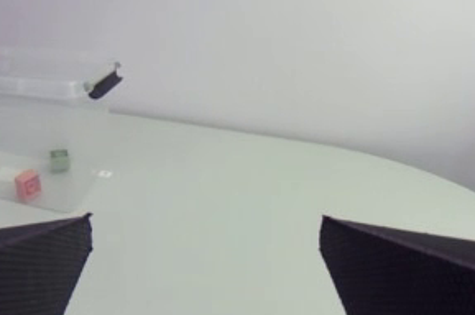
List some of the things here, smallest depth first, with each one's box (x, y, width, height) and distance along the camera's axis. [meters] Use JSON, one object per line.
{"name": "green cube", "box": [49, 149, 22, 25], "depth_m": 0.417}
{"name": "red cube", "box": [15, 169, 26, 33], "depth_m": 0.436}

